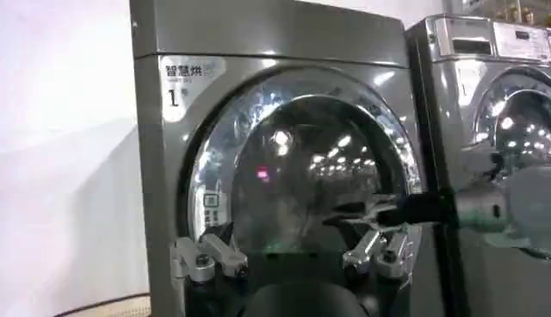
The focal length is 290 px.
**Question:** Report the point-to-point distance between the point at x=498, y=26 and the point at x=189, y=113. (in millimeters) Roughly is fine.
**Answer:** 958

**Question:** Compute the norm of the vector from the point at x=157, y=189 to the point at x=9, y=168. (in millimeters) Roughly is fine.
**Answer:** 984

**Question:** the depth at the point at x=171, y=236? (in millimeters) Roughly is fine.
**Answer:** 504

